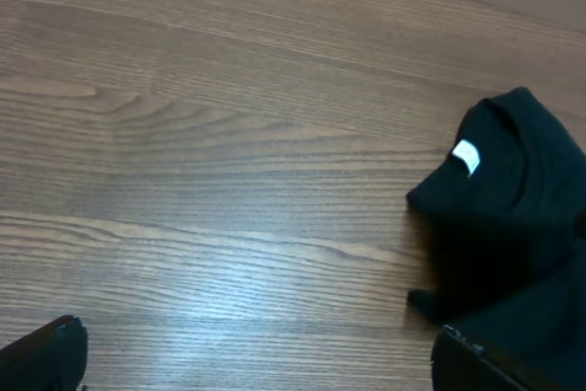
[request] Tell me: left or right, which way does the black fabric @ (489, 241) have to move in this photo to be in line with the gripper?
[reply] left
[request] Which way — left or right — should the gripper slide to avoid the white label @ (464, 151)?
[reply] left
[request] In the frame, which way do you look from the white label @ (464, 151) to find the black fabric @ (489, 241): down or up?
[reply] down
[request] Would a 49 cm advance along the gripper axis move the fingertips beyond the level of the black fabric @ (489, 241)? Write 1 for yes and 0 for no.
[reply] 1
